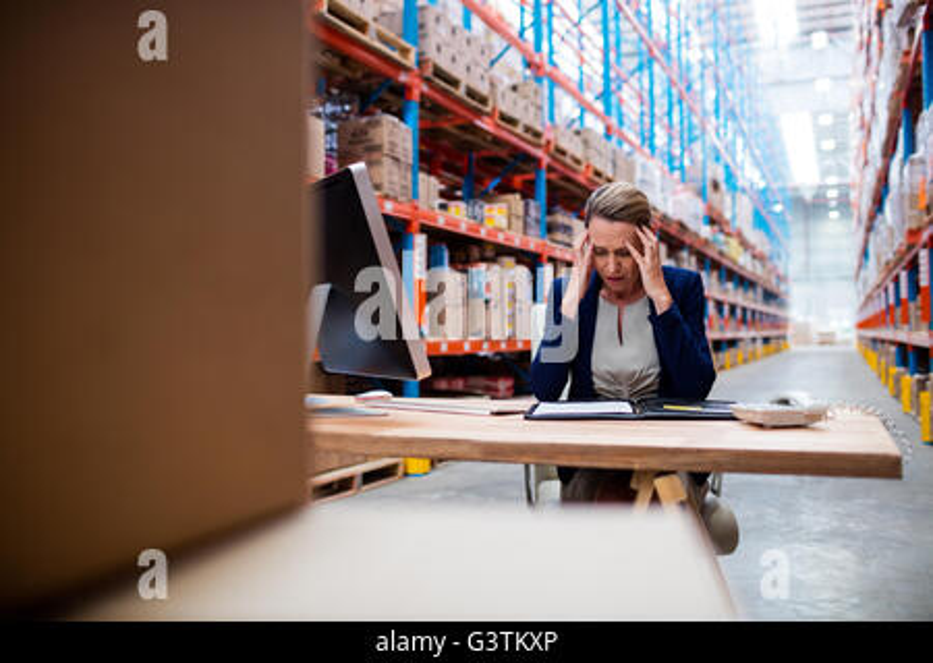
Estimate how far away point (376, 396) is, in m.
1.81
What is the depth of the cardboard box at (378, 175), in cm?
382.2
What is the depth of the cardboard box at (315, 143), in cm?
331.7
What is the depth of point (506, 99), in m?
5.13
